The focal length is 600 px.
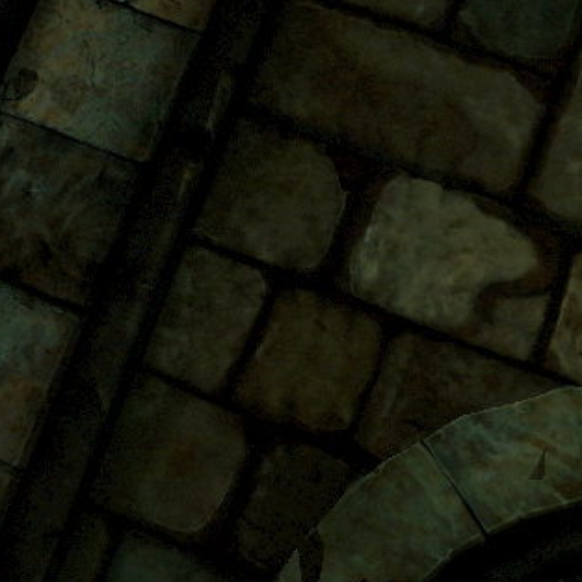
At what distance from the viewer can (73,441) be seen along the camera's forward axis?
0.99 m

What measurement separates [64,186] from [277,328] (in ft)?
1.67

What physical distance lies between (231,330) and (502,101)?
751 millimetres

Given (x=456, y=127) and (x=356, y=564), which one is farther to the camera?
(x=456, y=127)

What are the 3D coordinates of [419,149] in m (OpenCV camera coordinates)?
(0.26, -0.30, 1.33)

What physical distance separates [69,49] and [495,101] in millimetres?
889

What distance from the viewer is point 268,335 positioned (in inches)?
48.4

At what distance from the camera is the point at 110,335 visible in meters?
1.01

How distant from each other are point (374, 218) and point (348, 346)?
0.27m

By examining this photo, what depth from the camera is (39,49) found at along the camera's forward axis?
3.55ft

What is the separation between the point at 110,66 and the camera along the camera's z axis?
110 centimetres

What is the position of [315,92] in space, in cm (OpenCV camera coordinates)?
(4, -43, 130)

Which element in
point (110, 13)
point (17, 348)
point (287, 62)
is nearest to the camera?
point (17, 348)

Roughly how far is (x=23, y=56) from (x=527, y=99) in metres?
1.05

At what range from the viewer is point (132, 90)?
43.3 inches

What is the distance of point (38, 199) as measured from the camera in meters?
1.05

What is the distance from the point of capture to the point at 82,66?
1090 millimetres

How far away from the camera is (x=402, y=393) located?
4.13 ft

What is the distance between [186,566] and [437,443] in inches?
21.8

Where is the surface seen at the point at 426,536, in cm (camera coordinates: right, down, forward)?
(25, 48, 123)

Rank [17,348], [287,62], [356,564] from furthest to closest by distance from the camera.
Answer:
[287,62], [356,564], [17,348]

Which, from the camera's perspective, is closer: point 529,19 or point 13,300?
point 13,300

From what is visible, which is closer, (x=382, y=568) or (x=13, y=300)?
(x=13, y=300)
